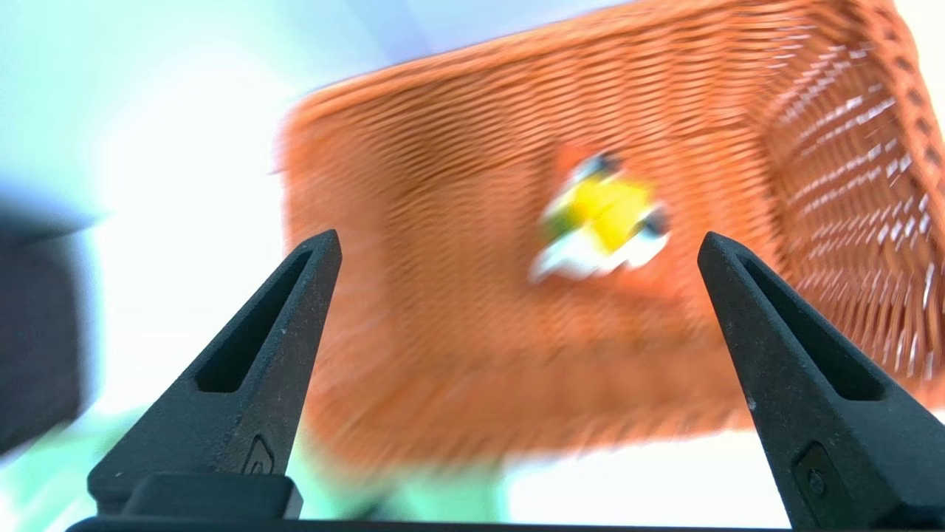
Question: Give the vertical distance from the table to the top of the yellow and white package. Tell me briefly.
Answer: It reaches 75 mm.

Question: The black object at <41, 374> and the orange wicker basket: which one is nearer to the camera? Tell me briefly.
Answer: The orange wicker basket is nearer the lens.

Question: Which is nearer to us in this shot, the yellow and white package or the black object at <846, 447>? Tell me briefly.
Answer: The black object is the nearer one.

